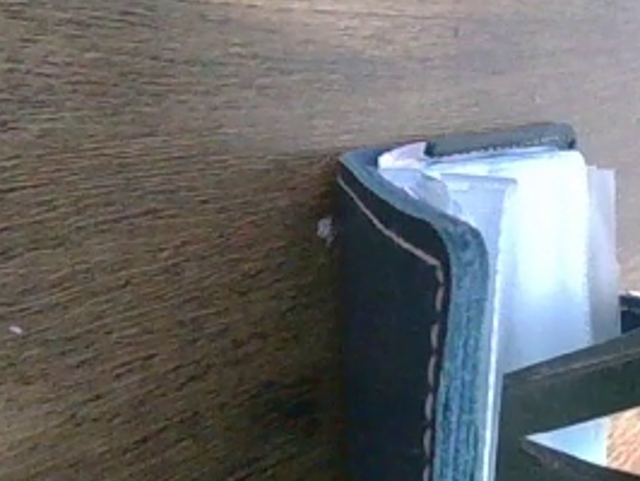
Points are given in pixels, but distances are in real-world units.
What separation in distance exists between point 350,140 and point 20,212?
0.058 meters

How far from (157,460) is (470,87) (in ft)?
0.301

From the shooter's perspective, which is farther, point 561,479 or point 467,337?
point 561,479

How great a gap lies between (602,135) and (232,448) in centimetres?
13.2

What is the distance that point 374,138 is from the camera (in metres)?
0.155

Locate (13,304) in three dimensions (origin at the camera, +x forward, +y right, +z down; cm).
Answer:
(10.8, -3.4, 0.7)

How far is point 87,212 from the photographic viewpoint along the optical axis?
11.4cm

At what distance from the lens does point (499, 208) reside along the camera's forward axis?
172mm

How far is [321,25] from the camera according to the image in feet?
0.471

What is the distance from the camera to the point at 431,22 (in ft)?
0.542

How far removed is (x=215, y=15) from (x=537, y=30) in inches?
3.57

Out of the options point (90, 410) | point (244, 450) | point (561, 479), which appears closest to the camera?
point (90, 410)

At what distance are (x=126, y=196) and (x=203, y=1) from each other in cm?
2.8

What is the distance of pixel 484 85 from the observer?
180mm

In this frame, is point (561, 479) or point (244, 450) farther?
point (561, 479)

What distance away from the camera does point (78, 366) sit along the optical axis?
114 millimetres

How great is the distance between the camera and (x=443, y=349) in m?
0.094

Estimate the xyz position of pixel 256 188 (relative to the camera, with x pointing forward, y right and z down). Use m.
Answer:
(0.135, -0.009, -0.007)

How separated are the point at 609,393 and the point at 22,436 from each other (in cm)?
9.5

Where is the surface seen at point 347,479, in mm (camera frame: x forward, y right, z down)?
(151, 5, 39)

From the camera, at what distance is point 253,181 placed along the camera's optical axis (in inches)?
5.31

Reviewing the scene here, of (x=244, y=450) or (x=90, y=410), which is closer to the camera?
(x=90, y=410)

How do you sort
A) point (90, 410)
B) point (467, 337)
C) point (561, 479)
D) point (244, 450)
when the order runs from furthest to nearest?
point (561, 479)
point (244, 450)
point (90, 410)
point (467, 337)
